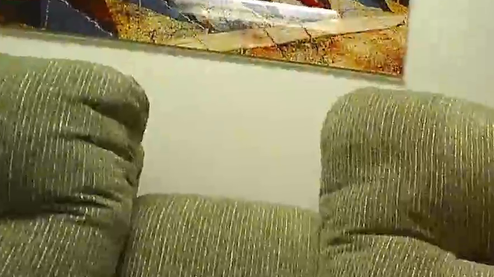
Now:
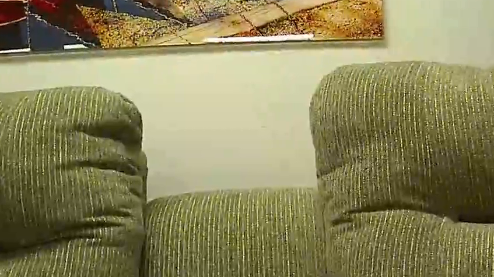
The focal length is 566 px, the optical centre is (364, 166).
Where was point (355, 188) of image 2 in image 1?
[360, 209]
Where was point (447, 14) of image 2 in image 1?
[467, 63]
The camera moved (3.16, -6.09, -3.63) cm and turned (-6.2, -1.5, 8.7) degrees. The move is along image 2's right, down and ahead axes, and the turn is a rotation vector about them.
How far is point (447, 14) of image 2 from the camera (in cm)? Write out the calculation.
Match in image 1: (467, 63)
Lens distortion: small
Without the rotation = (467, 63) rotated by (6.2, 1.5, -8.7) degrees = (463, -18)
Shift in y = -18 - 14 = -32 px
Pixels from centre = -18 - 166 = -184 px
Depth = (focal length * move down - pixels from centre * move ahead) / shift = (566 * (-6.09) - (-184) * (-3.63)) / (-32) = (-3446.94 - 667.92) / (-32) = -4114.86 / (-32) = 128.6 cm
